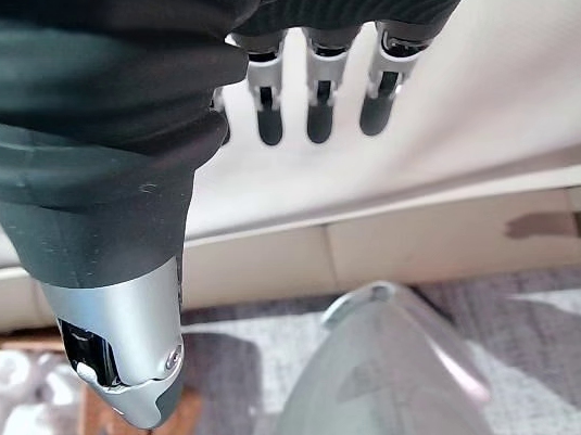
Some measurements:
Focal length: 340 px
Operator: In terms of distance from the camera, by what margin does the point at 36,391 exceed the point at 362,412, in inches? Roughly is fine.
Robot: 12 in
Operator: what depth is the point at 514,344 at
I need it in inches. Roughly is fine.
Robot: 21 in
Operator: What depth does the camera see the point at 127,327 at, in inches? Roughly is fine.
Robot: 3 in
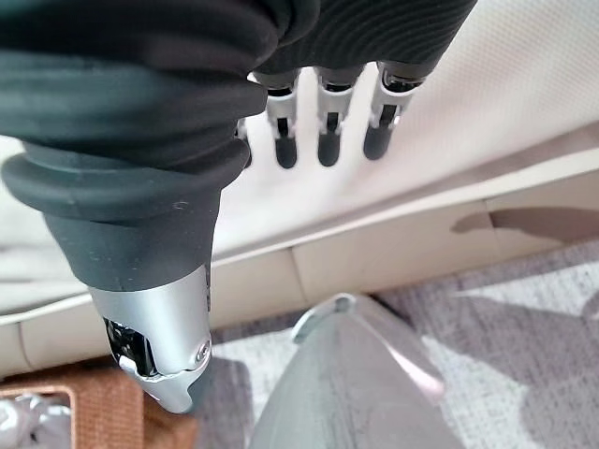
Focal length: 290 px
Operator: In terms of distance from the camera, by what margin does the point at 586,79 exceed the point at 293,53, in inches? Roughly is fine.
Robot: 5 in
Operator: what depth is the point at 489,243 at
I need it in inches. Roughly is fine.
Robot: 13 in
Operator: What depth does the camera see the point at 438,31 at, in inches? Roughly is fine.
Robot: 3 in
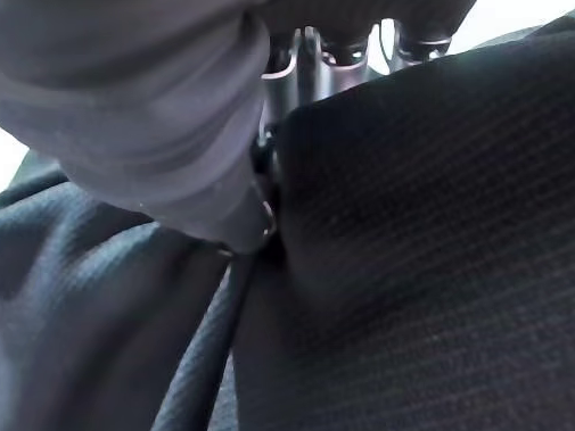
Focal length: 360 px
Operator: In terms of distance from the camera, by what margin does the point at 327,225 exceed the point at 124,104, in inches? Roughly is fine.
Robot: 1 in
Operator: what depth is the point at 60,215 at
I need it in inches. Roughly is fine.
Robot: 4 in
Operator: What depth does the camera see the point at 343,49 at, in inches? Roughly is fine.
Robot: 4 in
